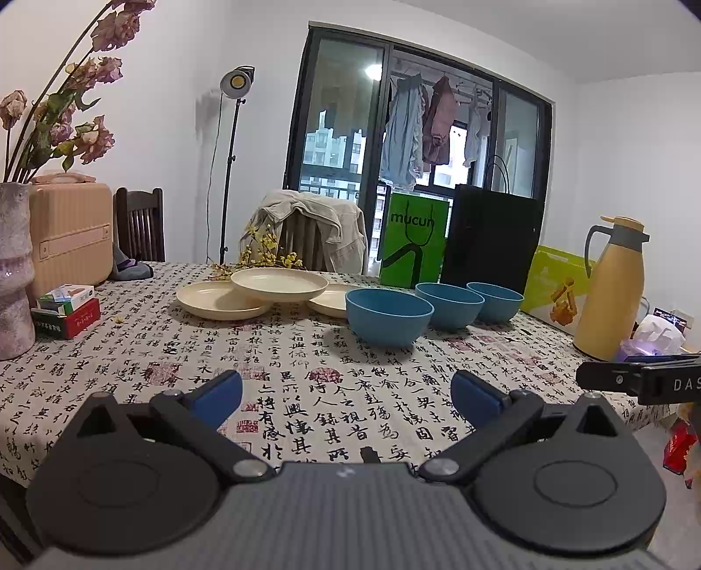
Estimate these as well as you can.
1. Find which of the spot at pixel (541,67) and the table at (306,386) lies farther from the camera.
The spot at pixel (541,67)
2. How far away from the viewer does the spot at pixel (364,422) sit in centimetres? Round it.
About 35 cm
3. How far away does the spot at pixel (238,323) sit from the point where this was shot in centimetres? Round it.
About 57 cm
4. Find the real distance, not the image one, between the spot at pixel (364,422) and the table at (306,386). I need it in centimetres. Round it.
About 10 cm
5. What is the depth value of the spot at pixel (155,371) in centimetres? Round it.
About 37 cm
6. hey which is further back, the spot at pixel (400,73) or the spot at pixel (330,348)
The spot at pixel (400,73)
7. What is the true 3D distance from the spot at pixel (330,348) to the spot at pixel (238,323) in centimetres? Round it.
About 18 cm
